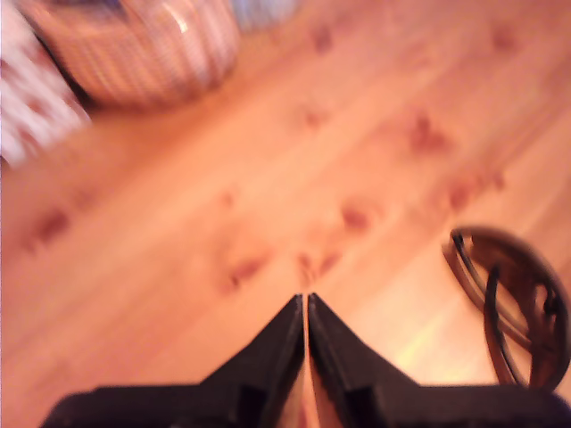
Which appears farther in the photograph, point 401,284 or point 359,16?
point 359,16

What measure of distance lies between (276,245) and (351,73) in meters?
0.243

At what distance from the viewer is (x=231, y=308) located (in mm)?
344

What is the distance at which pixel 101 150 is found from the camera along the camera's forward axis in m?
0.459

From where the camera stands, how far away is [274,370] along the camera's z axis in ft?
0.282

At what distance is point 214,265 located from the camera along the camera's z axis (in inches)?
14.46

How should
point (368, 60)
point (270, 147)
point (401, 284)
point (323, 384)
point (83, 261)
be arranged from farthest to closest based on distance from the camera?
point (368, 60), point (270, 147), point (83, 261), point (401, 284), point (323, 384)

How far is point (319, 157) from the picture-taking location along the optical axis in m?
0.419

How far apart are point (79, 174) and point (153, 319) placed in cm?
20.2

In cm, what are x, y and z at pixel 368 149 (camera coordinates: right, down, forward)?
(8.0, -7.2, 41.8)

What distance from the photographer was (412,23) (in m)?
0.518

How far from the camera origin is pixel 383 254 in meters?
0.352

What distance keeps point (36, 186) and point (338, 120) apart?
33.8cm

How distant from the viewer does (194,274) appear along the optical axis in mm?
365

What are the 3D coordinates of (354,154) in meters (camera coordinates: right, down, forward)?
(0.065, -0.066, 0.416)

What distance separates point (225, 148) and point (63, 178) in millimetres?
179

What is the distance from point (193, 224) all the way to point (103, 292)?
0.328 ft

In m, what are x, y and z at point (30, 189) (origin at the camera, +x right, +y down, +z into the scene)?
(-0.284, -0.032, 0.441)

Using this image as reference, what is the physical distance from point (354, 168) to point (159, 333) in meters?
0.237

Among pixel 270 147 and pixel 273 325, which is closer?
pixel 273 325

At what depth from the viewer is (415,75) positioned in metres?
0.467

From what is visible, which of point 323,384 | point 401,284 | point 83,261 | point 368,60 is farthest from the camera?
point 368,60

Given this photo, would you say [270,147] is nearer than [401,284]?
No
